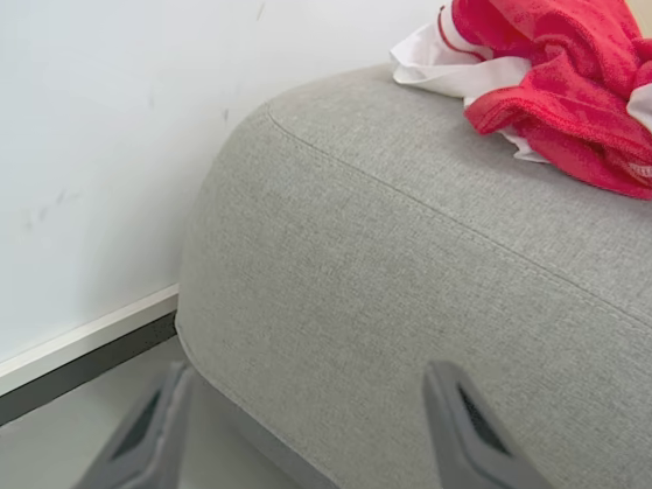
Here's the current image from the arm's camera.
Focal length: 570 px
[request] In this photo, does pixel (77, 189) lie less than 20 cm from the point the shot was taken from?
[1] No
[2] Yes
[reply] 1
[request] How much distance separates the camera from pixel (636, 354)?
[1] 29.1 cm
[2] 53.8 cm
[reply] 1
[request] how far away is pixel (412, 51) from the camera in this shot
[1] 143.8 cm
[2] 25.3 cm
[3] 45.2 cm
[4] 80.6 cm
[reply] 3
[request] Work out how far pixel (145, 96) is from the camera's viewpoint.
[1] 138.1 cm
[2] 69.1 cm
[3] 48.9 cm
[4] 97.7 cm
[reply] 3
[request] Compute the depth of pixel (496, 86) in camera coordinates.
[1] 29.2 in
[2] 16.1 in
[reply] 2
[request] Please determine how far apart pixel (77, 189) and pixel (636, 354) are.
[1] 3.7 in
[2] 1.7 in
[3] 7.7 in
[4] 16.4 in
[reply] 4
